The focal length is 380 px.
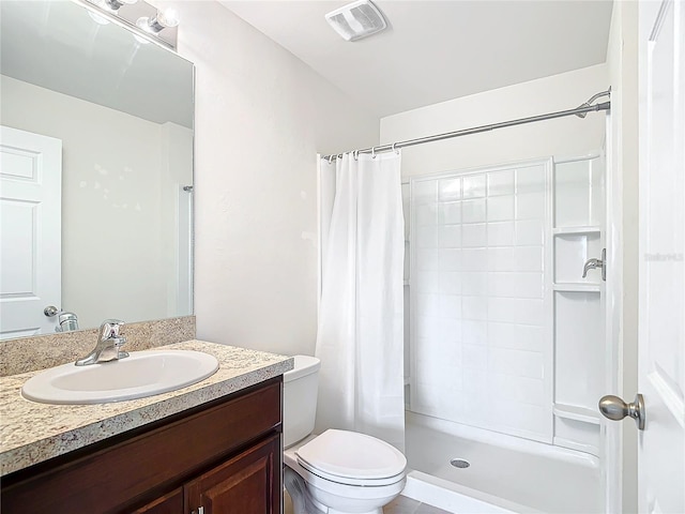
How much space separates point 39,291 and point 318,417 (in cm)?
155

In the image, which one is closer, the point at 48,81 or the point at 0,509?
the point at 0,509

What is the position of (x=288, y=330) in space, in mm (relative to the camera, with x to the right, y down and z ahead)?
(-296, 402, 2088)

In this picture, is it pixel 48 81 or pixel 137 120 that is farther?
pixel 137 120

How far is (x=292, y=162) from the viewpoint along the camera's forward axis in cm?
213

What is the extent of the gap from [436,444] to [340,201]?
5.43 feet

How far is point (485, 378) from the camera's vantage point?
8.18 feet

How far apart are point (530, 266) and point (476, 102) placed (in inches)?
46.4

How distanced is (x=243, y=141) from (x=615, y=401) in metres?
1.70

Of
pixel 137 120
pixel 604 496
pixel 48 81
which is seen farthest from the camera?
pixel 604 496

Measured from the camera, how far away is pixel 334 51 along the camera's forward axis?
2.09 meters

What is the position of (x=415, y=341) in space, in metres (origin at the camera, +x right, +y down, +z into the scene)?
(0.53, 0.61, 2.77)

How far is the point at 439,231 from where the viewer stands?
106 inches

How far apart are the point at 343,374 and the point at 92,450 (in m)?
1.52

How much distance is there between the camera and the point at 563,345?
226cm

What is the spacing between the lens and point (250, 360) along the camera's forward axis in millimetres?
1228

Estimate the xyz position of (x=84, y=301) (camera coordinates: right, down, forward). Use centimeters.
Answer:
(-86, 15, 127)

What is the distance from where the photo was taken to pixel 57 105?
1.22 meters

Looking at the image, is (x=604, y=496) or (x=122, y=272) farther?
(x=604, y=496)

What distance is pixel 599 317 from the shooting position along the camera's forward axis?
2.17m

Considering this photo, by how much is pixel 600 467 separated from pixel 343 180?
1.98 m

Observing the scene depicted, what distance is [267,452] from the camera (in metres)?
1.15

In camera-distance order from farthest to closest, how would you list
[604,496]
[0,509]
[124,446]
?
[604,496] > [124,446] > [0,509]
